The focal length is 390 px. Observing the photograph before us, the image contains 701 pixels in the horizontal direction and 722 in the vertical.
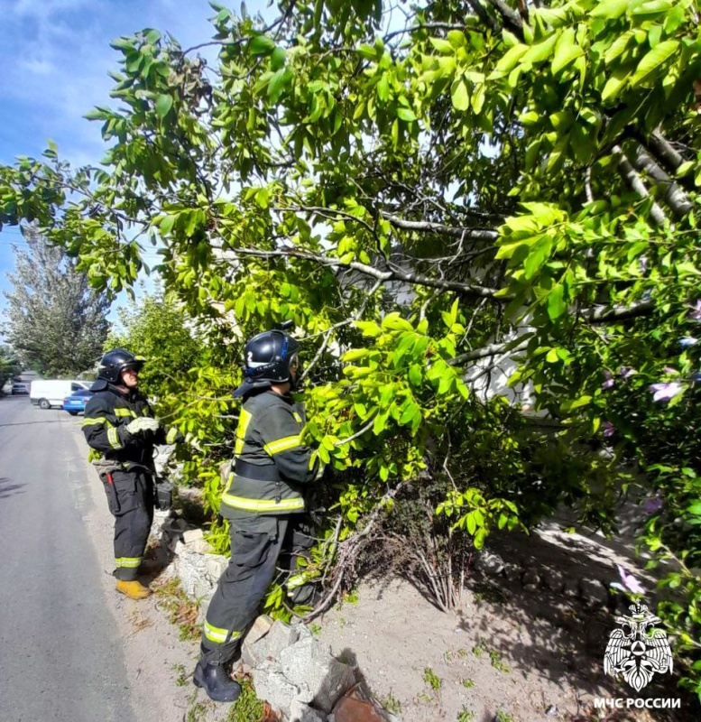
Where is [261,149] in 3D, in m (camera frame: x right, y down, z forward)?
(-0.72, -1.70, 3.17)

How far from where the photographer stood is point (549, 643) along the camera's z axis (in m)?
2.81

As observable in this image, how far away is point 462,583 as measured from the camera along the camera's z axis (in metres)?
3.24

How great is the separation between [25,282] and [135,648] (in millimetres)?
39653

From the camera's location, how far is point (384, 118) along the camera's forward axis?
201 centimetres

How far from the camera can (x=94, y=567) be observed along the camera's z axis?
400 centimetres

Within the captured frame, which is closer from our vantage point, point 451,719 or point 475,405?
point 451,719

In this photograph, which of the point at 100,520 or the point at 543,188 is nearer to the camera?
the point at 543,188

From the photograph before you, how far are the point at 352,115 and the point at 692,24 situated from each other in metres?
1.67

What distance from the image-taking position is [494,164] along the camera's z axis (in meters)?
3.79

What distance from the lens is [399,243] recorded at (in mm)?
4211

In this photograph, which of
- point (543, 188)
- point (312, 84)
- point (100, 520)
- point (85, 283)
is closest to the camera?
point (312, 84)

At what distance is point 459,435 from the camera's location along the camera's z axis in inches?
124

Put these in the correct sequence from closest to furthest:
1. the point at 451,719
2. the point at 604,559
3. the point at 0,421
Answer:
the point at 451,719 → the point at 604,559 → the point at 0,421

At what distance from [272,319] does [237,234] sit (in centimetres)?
63

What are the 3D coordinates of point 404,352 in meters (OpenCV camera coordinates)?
(0.22, -0.03, 1.58)

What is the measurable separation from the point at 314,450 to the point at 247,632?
1.58 m

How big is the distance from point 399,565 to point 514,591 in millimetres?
1031

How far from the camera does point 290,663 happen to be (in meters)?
2.26

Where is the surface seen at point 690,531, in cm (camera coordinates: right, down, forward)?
(126, 63, 146)

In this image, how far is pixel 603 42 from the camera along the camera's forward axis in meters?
1.15

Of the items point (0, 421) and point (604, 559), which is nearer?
point (604, 559)

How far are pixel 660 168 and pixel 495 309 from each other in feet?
5.57
